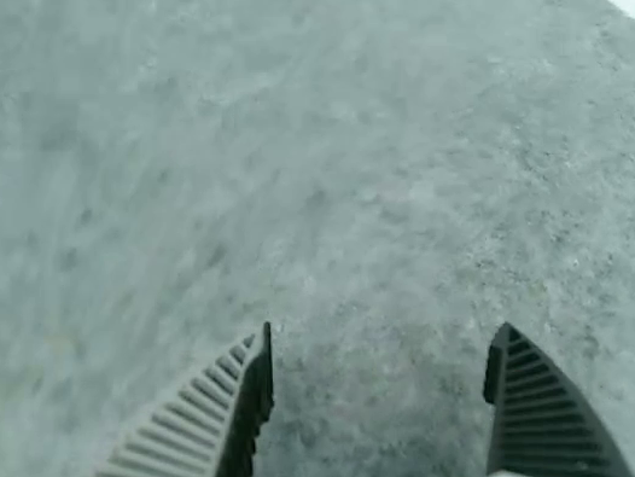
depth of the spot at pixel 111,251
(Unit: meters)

0.179 m

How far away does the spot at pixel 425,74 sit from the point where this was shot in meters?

0.273 m

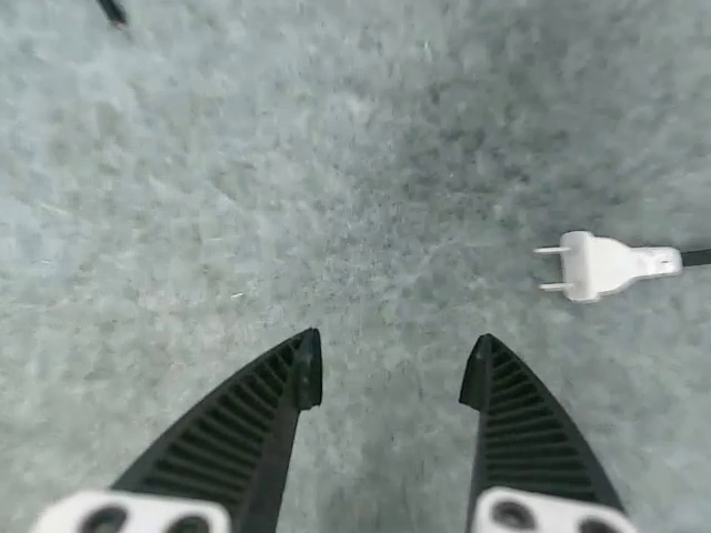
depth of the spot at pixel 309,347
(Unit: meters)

0.121 m

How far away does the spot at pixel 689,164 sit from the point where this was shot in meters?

0.185 m

